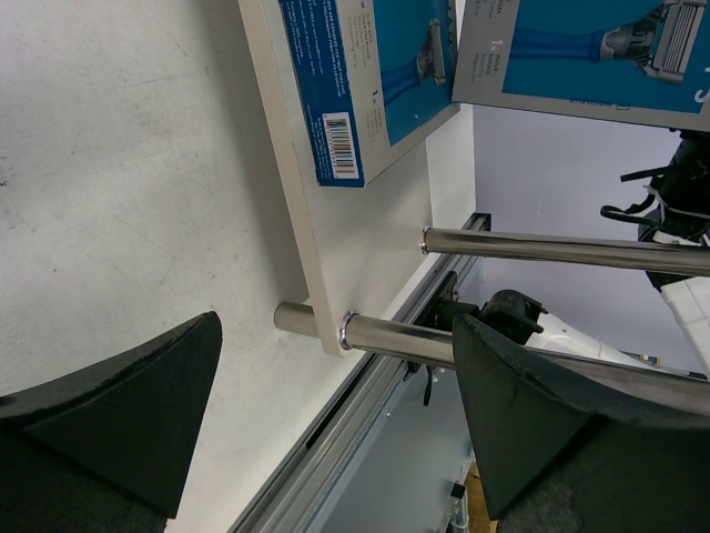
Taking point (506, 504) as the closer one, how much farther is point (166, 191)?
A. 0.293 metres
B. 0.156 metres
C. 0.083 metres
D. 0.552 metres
B.
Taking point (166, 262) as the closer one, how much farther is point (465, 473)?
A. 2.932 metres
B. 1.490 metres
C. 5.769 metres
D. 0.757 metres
D.
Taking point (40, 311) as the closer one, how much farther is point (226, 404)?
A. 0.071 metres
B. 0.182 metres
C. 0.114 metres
C.
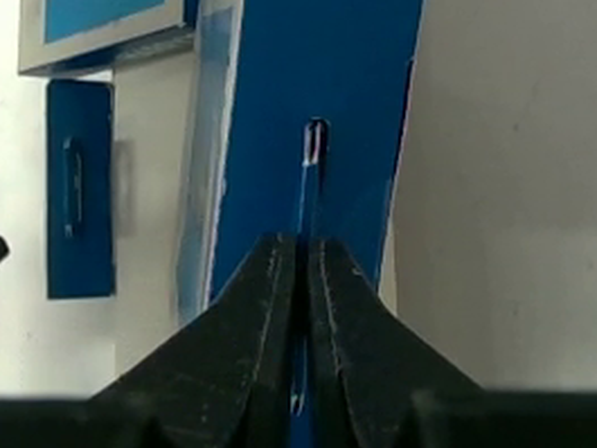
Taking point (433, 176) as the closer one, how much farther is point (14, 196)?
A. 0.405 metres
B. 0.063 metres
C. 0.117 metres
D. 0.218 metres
A.
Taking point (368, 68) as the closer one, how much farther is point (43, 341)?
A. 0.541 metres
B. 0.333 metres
A.
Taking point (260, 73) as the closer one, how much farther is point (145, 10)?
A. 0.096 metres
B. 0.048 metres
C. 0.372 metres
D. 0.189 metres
D.
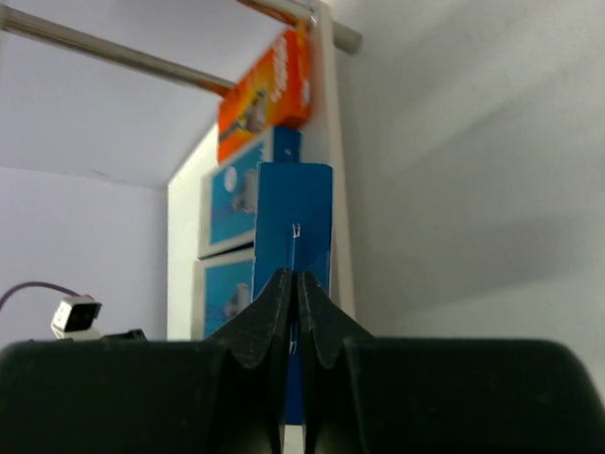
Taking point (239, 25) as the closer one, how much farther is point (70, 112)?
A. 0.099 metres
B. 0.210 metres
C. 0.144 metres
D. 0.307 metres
C.
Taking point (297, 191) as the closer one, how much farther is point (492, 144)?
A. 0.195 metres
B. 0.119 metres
B.
